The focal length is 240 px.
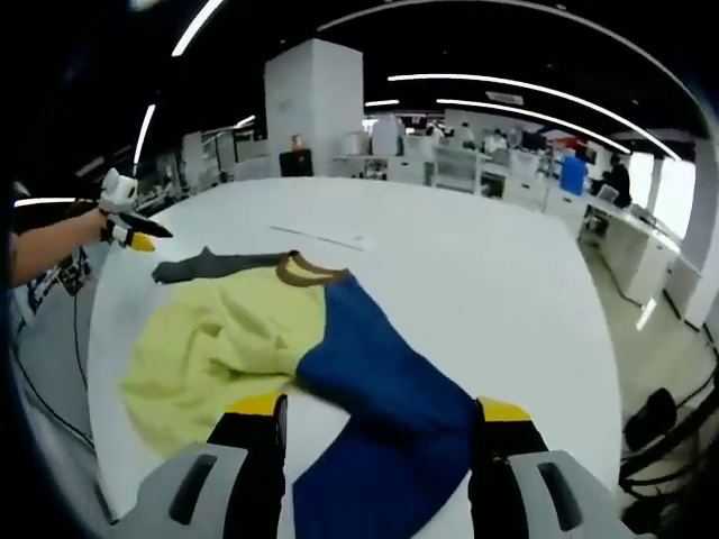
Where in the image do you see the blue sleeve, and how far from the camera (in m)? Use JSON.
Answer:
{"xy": [381, 389], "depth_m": 0.184}

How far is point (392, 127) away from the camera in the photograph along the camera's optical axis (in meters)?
2.02

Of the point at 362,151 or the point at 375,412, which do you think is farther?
the point at 362,151

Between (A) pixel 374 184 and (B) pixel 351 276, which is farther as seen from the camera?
(A) pixel 374 184

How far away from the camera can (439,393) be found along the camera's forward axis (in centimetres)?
18.2

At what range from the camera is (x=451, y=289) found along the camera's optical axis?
32.4cm

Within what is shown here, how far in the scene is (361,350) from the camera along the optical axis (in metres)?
0.23

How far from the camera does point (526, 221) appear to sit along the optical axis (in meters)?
0.57

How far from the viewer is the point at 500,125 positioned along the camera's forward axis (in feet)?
14.21

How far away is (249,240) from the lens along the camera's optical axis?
19.50 inches

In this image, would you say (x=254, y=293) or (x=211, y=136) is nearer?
(x=254, y=293)

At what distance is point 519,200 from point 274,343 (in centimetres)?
220.5

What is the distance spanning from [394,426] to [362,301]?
17.0 cm

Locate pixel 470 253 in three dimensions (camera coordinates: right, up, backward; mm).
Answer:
(181, 65, -410)

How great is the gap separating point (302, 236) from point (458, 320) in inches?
14.45

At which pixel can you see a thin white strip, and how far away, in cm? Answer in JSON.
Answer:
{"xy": [324, 237], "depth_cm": 47.8}

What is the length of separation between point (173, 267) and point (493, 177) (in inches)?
93.34

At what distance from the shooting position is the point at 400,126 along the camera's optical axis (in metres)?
2.08

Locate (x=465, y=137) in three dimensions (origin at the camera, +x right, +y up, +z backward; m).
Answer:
(2.422, 3.912, -4.915)
